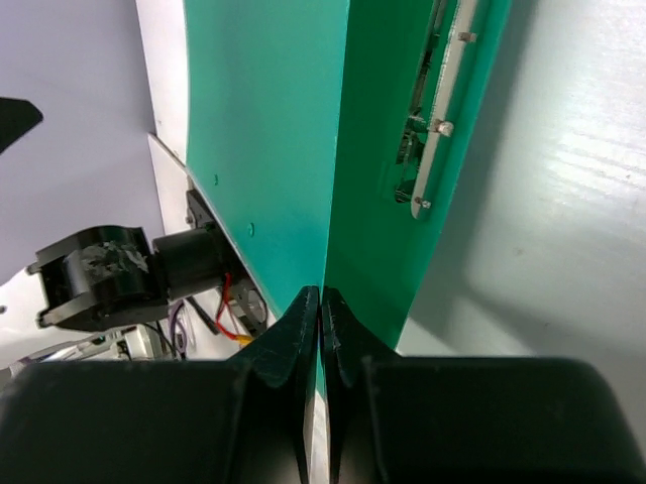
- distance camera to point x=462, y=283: 15.2 centimetres.
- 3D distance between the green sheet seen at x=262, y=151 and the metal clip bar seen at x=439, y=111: 11.9 centimetres.
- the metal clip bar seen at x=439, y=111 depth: 12.5 centimetres.
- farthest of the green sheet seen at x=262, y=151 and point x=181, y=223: Point x=181, y=223.
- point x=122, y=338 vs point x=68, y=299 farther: Point x=122, y=338.
